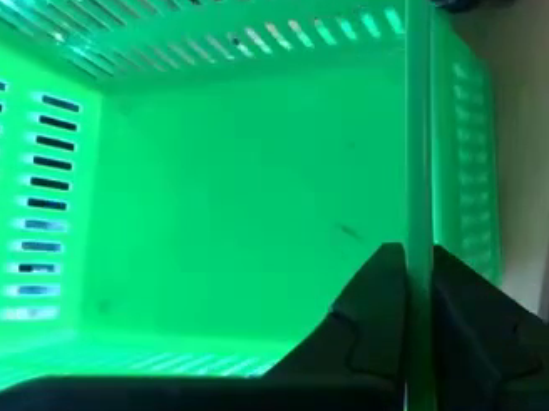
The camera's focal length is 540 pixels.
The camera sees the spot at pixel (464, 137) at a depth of 16.5 centimeters.
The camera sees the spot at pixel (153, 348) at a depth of 18.8 centimeters.
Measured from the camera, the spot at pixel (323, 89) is 17.2 centimeters away.
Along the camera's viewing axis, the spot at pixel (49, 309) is 20.5 centimeters out.
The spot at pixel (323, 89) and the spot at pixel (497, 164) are 7.8 centimeters apart.
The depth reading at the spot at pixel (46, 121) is 20.7 centimeters.
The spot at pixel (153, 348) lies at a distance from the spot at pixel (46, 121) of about 8.9 centimeters.
